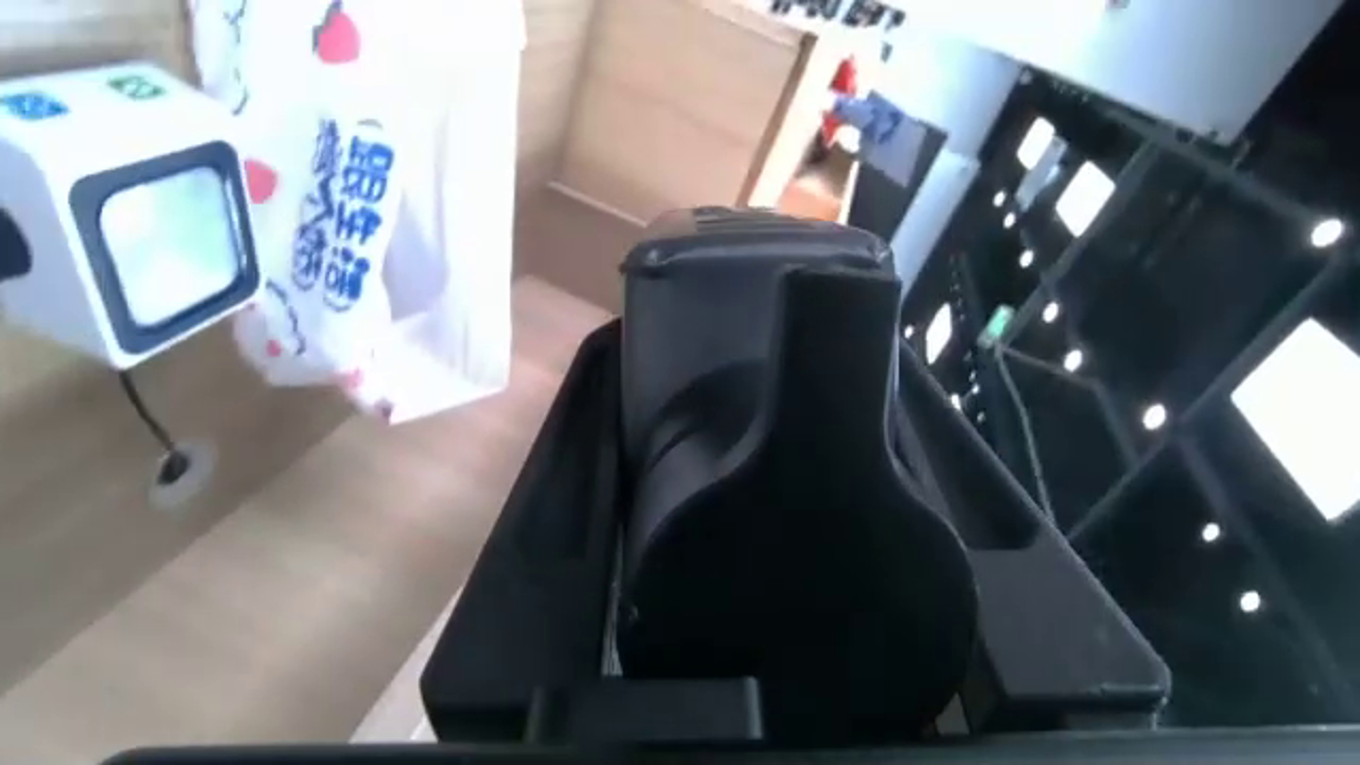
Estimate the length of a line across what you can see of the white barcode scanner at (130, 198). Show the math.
Physical size ≈ 13.6 cm
Edge pixels: (130, 64), (130, 368)
Size in pixels = 368 - 64 = 304 px
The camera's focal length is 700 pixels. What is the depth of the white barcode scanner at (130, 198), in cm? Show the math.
Distance from the camera = focal length × physical size / size in pixels = 700 × 13.6 / 304 = 31.3 cm
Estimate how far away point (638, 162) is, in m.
0.88
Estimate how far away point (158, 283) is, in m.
0.32
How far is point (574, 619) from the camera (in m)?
0.07
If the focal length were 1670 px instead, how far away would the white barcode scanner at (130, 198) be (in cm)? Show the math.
Distance from the camera = focal length × physical size / size in pixels = 1670 × 13.6 / 304 = 74.7 cm
